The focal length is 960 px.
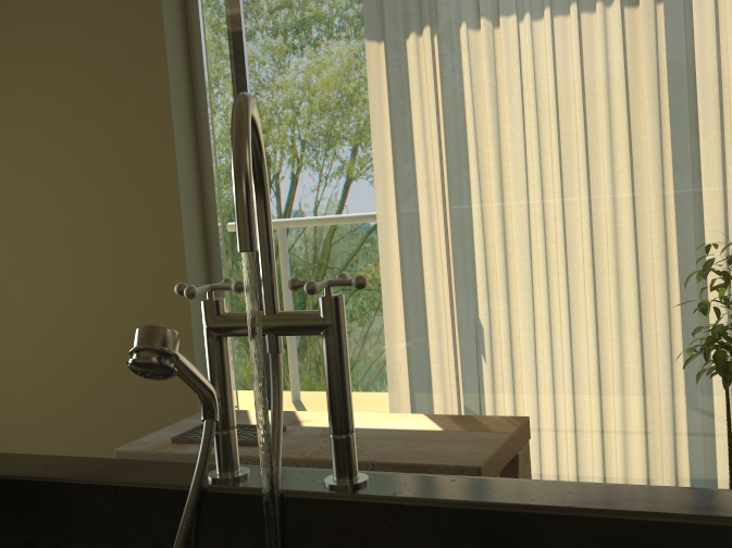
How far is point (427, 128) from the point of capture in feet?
10.8

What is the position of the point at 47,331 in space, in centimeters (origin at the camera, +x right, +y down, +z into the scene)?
(-136, 24, 409)

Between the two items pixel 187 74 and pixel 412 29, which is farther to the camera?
pixel 187 74

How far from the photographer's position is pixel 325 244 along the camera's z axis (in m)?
3.72

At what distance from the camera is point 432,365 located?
3377 mm

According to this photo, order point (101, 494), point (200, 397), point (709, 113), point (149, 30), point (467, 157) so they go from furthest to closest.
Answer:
point (149, 30)
point (467, 157)
point (709, 113)
point (101, 494)
point (200, 397)

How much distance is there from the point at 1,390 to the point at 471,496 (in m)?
3.62

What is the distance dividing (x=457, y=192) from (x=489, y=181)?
124 millimetres

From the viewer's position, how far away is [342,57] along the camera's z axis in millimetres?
3617

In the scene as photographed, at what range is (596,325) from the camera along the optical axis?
3.14 m

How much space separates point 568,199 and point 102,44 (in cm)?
196

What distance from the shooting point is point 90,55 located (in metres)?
3.85

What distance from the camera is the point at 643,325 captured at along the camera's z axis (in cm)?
308

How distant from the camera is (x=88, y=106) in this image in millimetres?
3884

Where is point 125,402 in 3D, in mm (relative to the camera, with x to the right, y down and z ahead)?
(-995, 534, 3972)

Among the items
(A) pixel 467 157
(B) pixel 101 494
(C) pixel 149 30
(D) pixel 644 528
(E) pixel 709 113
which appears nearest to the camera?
(D) pixel 644 528

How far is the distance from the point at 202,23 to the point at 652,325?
2088 millimetres

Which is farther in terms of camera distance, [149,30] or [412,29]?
[149,30]

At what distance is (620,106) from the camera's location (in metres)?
3.05

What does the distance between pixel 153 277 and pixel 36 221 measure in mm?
630

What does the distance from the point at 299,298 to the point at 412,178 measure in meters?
0.75

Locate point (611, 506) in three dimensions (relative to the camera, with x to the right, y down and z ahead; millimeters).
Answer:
(253, 239, 1004)
